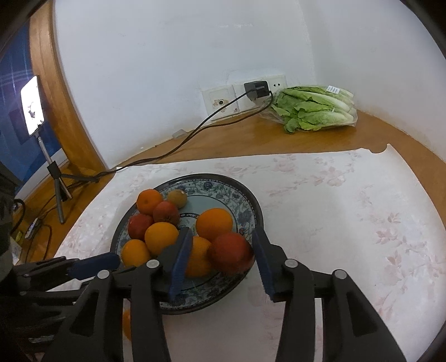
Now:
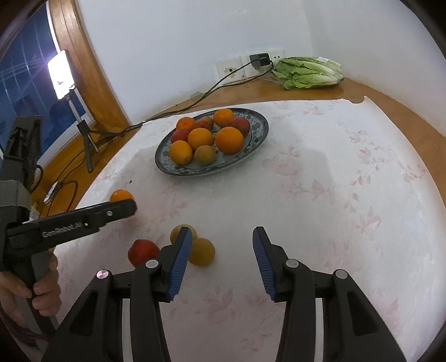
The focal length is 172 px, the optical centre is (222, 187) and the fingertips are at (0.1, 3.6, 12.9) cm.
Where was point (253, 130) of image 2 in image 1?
[240, 225]
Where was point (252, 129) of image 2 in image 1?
[238, 223]
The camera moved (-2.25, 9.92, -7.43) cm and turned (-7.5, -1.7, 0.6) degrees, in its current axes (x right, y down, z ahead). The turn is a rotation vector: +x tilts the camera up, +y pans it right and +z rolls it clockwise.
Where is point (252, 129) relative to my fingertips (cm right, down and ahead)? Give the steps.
Same point in image 1: (238, 223)
Lens distortion: small
Without the rotation = (238, 223) rotated by (7.5, 1.7, -0.6) degrees = (243, 200)
Parallax in y = 200 - 129 = 71 px
Pixels from centre = 200 - 187 = 13 px
Depth = (focal length * move down - pixels from centre * move ahead) / parallax = (172 * 9.92 - 13 * (-7.43)) / 71 = (1706.24 - (-96.59)) / 71 = 1802.83 / 71 = 25.4 cm
Right of the camera ≈ 4.6 cm
Down from the camera ≈ -9.0 cm
From the fingertips = (right, down, depth) - fingertips = (4.6, -9.0, 25.4) - (0.1, 3.6, 12.9) = (4.5, -12.6, 12.5) cm
Between the fingers? no
